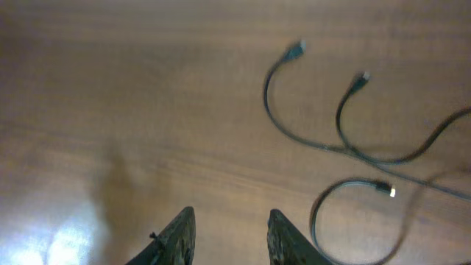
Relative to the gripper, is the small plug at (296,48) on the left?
No.
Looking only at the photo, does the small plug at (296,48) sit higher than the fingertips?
Yes.
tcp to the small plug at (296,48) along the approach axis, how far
Roughly 40.8 centimetres ahead of the tips.
